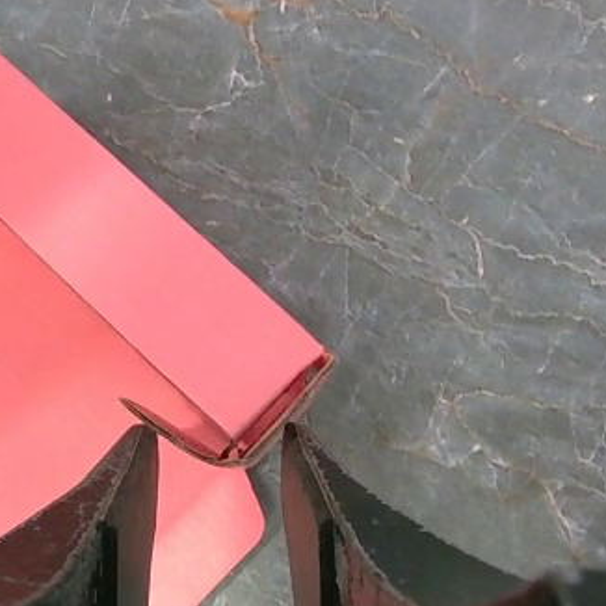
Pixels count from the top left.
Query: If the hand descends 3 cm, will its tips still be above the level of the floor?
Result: Yes.
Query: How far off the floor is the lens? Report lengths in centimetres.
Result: ~21 cm.
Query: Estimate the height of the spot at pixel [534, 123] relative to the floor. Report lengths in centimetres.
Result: ~0 cm.
